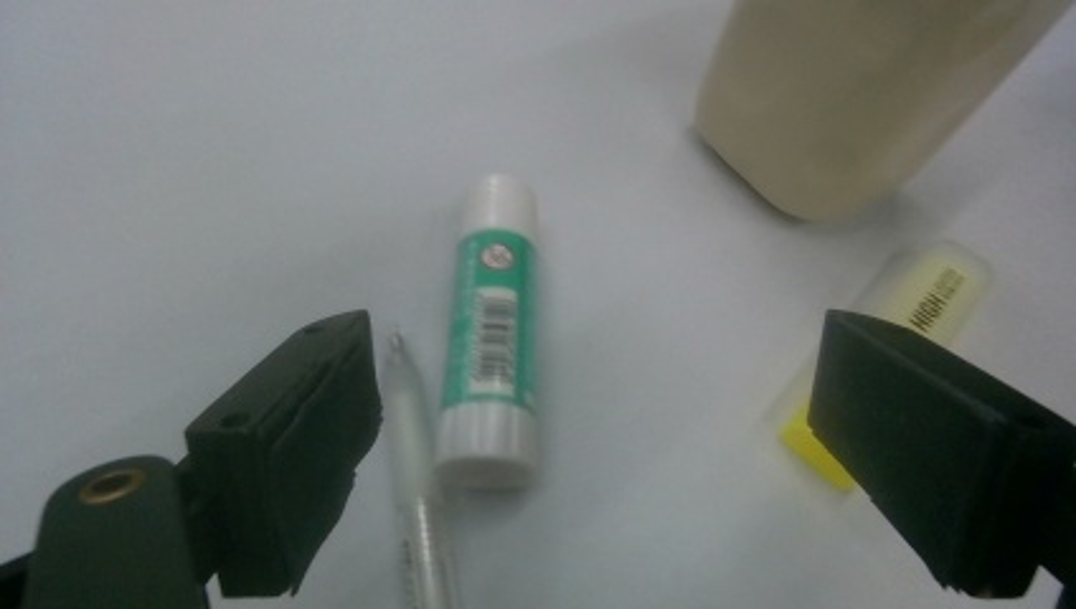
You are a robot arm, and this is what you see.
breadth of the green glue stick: 2.3 cm
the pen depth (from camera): 14.5 cm
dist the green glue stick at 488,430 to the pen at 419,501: 3.1 cm
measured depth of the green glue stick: 13.4 cm
